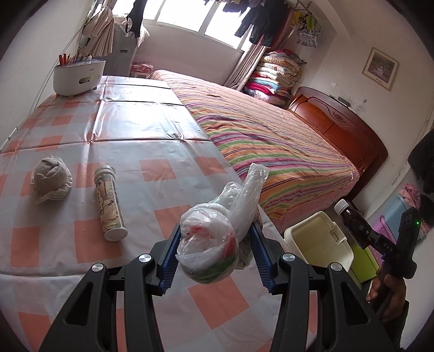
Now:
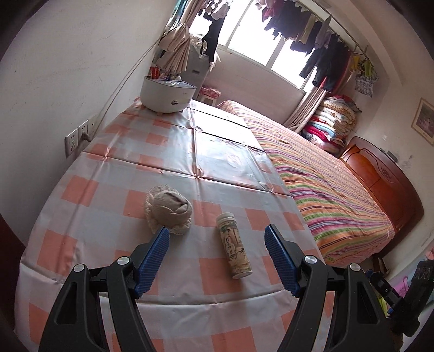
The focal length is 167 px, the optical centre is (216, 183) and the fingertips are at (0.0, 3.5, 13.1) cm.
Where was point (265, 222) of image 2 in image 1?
[165, 171]
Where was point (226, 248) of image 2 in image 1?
[98, 204]
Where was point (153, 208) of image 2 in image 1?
[34, 179]
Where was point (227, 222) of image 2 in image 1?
[100, 175]
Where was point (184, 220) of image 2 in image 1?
[59, 183]
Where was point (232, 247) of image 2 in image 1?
[100, 201]
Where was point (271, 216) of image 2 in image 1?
[176, 163]
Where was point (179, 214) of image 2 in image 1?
[49, 177]
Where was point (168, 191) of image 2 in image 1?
[44, 158]
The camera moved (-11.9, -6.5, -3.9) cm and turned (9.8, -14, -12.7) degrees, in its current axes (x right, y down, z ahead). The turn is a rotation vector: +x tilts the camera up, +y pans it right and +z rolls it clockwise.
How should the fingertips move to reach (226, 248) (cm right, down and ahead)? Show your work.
In image 1: (98, 204)
Lens distortion: too large to triangulate
Depth: about 22.9 cm
Right of the camera: about 1.4 cm
Down from the camera: about 9.3 cm
Offset = (right, down, depth) - fingertips = (1.4, 9.3, 22.9) - (0.0, 3.5, 13.1) = (1.4, 5.8, 9.8) cm
Between the fingers? no
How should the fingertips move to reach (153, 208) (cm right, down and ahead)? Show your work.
In image 1: (34, 179)
Lens distortion: too large to triangulate
Depth: about 21.6 cm
Right of the camera: about -8.7 cm
Down from the camera: about 3.3 cm
Offset = (right, down, depth) - fingertips = (-8.7, 3.3, 21.6) - (0.0, 3.5, 13.1) = (-8.7, -0.2, 8.5) cm
Between the fingers? no
